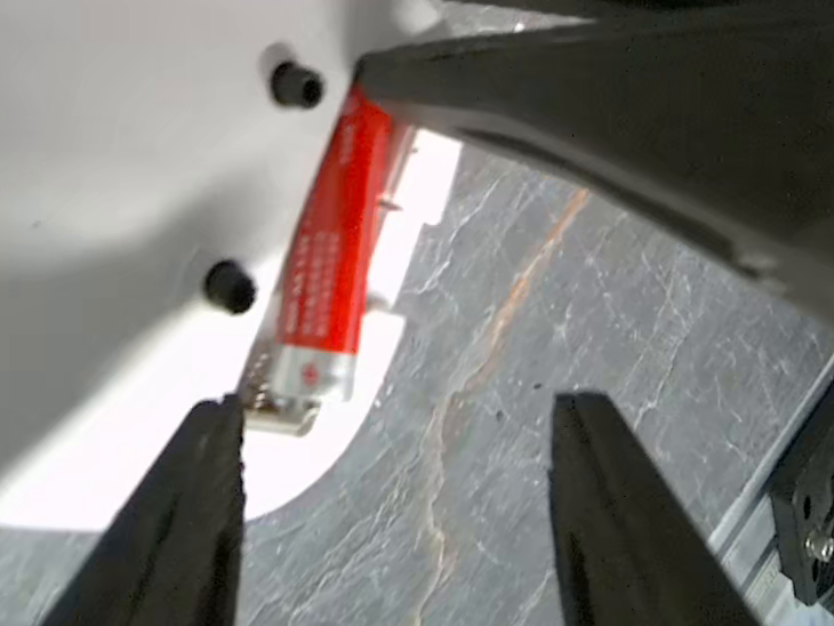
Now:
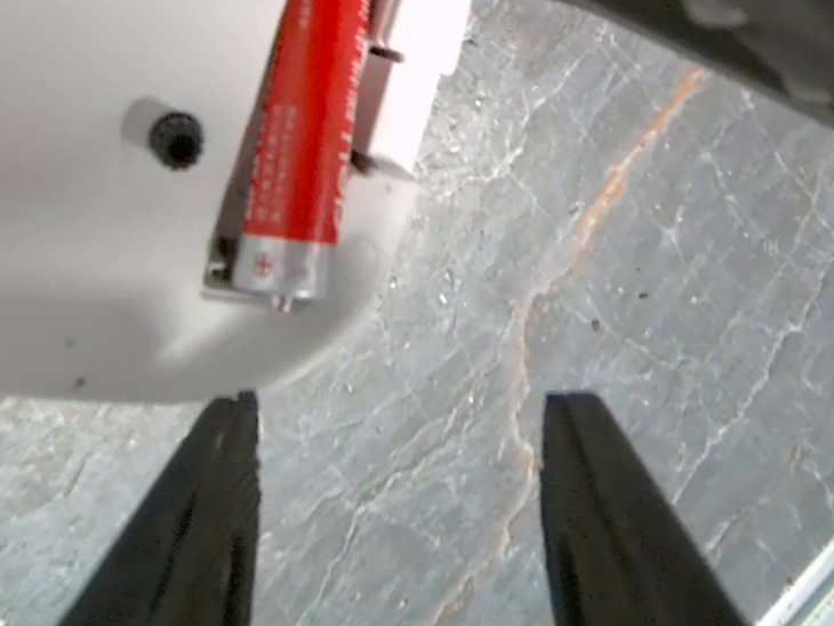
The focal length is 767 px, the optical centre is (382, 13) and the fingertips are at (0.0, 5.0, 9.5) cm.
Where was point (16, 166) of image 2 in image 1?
[97, 312]
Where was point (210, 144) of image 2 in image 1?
[259, 292]
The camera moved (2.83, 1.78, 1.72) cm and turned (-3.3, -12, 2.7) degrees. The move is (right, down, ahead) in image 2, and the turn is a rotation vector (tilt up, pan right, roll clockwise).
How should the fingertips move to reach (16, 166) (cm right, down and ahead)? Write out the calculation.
Same point in image 1: (97, 312)
Lens distortion: small
Corrected for the turn = (97, 312) rotated by (3.3, 12, -2.7) degrees = (285, 257)
Parallax in x = 285 - 16 = 269 px
Pixels from centre = 285 - 382 = -97 px
Depth = (focal length * move right - pixels from centre * move ahead) / parallax = (767 * 2.83 - (-97) * 1.72) / 269 = (2170.61 - (-166.84)) / 269 = 2337.45 / 269 = 8.7 cm
Right of the camera = (x - centre x) * depth / focal length = (16 - 382) * 8.7 / 767 = -4.2 cm
Down from the camera = (y - centre y) * depth / focal length = (166 - 13) * 8.7 / 767 = 1.7 cm
From the fingertips = (right, down, depth) - fingertips = (-4.2, 1.7, 8.7) - (0.0, 5.0, 9.5) = (-4.2, -3.3, -0.8) cm
Is that point where the fingertips would close? no
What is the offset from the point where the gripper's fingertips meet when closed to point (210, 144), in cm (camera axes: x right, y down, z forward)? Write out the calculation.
Same point in image 1: (259, 292)
Lens distortion: small
Corrected for the turn = (259, 292) rotated by (3.3, 12, -2.7) degrees = (433, 242)
Parallax in x = 433 - 210 = 223 px
Pixels from centre = 433 - 382 = 51 px
Depth = (focal length * move right - pixels from centre * move ahead) / parallax = (767 * 2.83 - 51 * 1.72) / 223 = (2170.61 - 87.72) / 223 = 2082.89 / 223 = 9.3 cm
Right of the camera = (x - centre x) * depth / focal length = (210 - 382) * 9.3 / 767 = -2.1 cm
Down from the camera = (y - centre y) * depth / focal length = (144 - 13) * 9.3 / 767 = 1.6 cm
From the fingertips = (right, down, depth) - fingertips = (-2.1, 1.6, 9.3) - (0.0, 5.0, 9.5) = (-2.1, -3.4, -0.2) cm
Is that point where the fingertips would close? no
